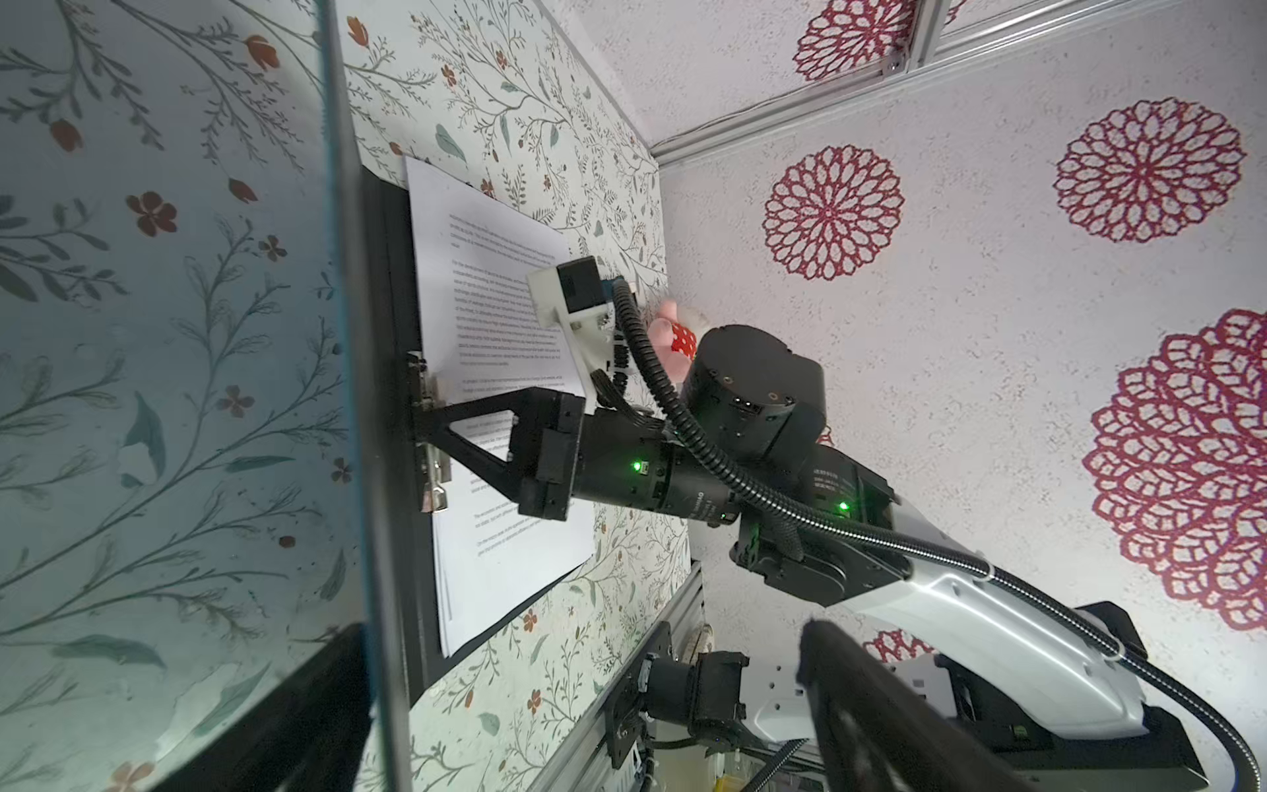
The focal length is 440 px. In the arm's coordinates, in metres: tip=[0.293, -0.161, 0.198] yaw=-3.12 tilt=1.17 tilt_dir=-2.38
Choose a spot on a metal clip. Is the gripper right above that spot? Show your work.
Metal clip: at (433, 466)
Spot straight below the gripper: (192, 573)
Error right in the picture ≈ 0.121 m
Error up in the picture ≈ 0.048 m
Picture right, in the arm's axes = (cos(yaw), sin(yaw)) = (cos(-3.12), sin(-3.12)) = (-1.000, -0.022)
Picture up, in the arm's axes = (-sin(yaw), cos(yaw)) = (0.022, -1.000)
Move = error right × picture right + error up × picture up = 0.121 × (-1.000, -0.022) + 0.048 × (0.022, -1.000) = (-0.120, -0.051) m
Target = tip + move = (0.293, -0.161) + (-0.120, -0.051) = (0.173, -0.212) m
Length of the move = √((-0.120)² + (-0.051)²) = 0.130 m
Lined up (within 0.02 m)? 0.130 ≥ 0.02, so no
